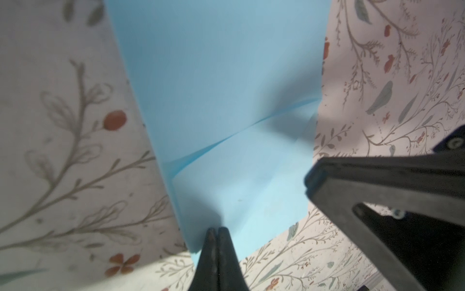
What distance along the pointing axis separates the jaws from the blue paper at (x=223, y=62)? 0.011 m more.
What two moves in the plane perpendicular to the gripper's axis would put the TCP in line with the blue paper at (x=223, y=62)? The gripper should go 0.003 m to the right and 0.086 m up.
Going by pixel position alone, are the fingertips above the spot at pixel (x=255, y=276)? Yep.
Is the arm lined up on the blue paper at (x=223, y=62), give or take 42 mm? nope
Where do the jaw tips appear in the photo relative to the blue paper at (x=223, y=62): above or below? In the photo, the jaw tips are below the blue paper at (x=223, y=62).
